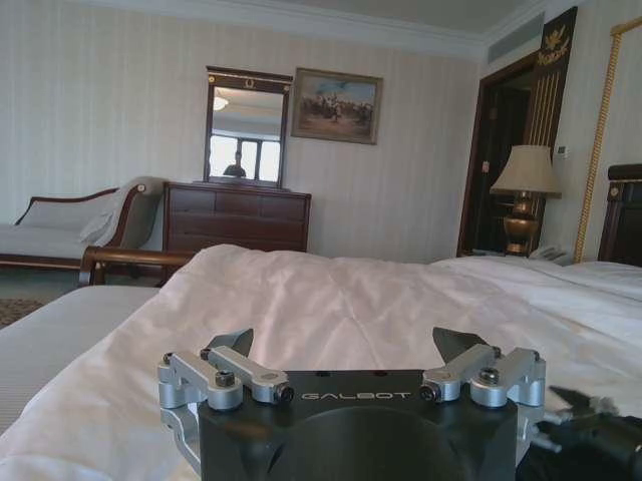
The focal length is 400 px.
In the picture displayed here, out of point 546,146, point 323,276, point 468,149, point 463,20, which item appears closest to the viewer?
point 323,276

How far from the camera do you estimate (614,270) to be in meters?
1.768

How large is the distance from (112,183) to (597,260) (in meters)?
3.709

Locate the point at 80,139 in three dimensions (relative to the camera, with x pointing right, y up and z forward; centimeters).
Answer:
(-210.3, 92.1, 341.0)

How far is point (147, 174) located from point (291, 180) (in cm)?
128.3

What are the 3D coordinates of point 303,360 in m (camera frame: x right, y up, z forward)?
(-0.033, -0.194, 0.668)

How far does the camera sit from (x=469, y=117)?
3860 mm

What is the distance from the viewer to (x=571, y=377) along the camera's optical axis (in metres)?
0.714

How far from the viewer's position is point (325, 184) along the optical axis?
376.0 centimetres

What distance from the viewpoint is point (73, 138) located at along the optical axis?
11.154 feet

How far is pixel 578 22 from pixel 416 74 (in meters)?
1.395

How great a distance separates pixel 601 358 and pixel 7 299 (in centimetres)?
326.5

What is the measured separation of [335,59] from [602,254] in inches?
105.26

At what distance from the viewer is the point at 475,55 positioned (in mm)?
3785

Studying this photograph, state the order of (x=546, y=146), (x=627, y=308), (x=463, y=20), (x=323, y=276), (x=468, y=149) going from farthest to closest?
(x=468, y=149) > (x=463, y=20) > (x=546, y=146) > (x=323, y=276) > (x=627, y=308)

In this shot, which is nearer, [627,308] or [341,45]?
[627,308]

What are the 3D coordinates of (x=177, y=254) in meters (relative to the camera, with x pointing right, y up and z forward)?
(-0.643, -0.037, 1.742)

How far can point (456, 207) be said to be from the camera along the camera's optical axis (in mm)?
3969

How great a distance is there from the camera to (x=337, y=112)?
3670mm

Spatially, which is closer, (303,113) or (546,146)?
(546,146)

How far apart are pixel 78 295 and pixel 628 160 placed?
8.995ft

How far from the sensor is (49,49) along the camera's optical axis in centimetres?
327.7

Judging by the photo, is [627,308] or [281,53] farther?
[281,53]
